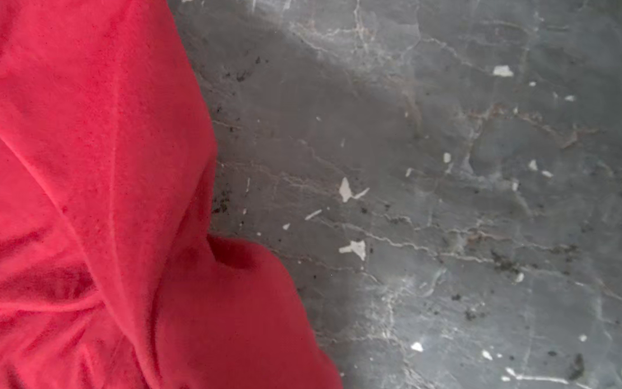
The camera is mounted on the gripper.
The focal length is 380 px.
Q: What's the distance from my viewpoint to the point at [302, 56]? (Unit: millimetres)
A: About 171 millimetres.
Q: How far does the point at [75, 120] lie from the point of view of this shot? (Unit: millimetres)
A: About 140 millimetres.
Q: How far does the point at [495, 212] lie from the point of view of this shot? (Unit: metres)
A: About 0.183 metres.
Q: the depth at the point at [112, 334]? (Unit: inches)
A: About 6.0 inches.
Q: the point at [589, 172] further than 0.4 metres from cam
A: No.
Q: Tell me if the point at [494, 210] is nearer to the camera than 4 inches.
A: No.
